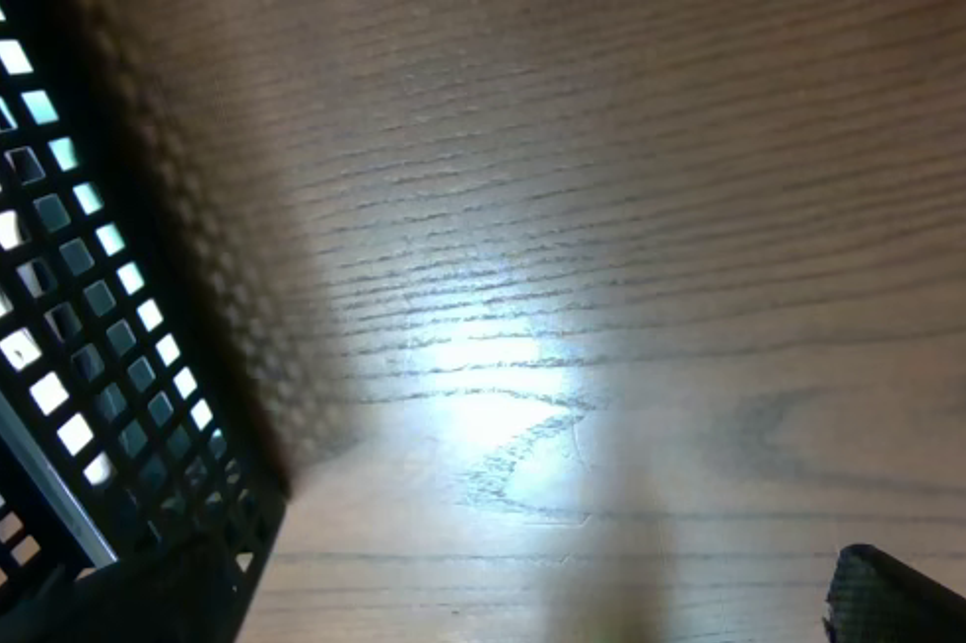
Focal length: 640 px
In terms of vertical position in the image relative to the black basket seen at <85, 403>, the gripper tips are further down.
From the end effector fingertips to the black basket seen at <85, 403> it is 13.2 cm.
